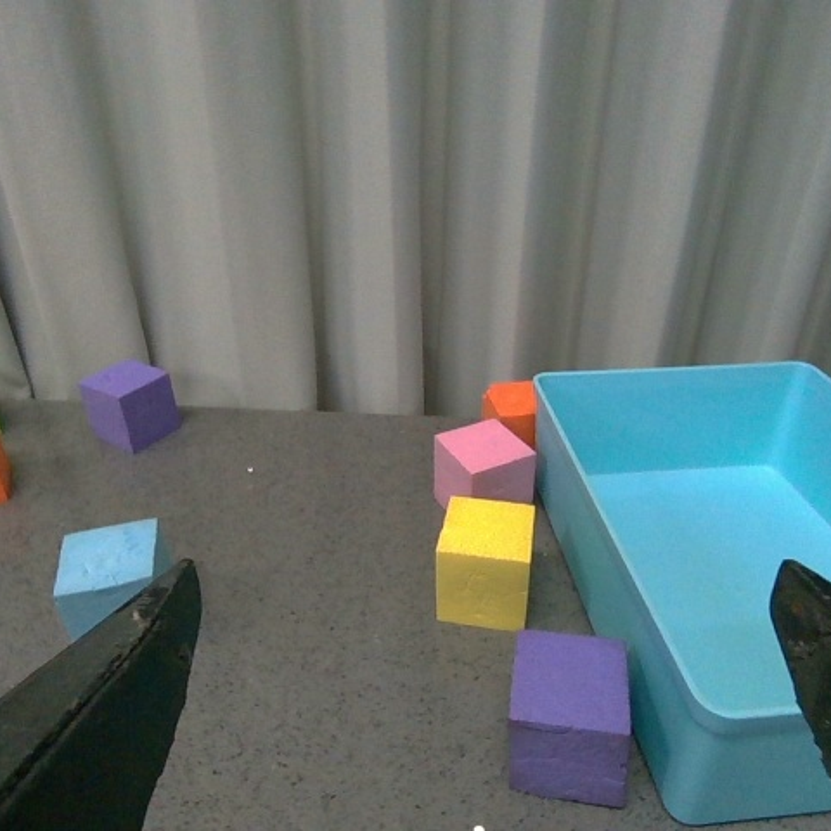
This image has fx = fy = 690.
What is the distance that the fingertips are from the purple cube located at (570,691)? The purple cube located at (570,691) is 274 mm away.
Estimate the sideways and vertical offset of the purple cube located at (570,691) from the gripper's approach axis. The alignment correction needed for the purple cube located at (570,691) in the gripper's frame is 69 mm to the right and 216 mm down.
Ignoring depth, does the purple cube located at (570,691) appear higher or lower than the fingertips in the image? The purple cube located at (570,691) is lower in the image.
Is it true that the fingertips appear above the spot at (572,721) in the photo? Yes.
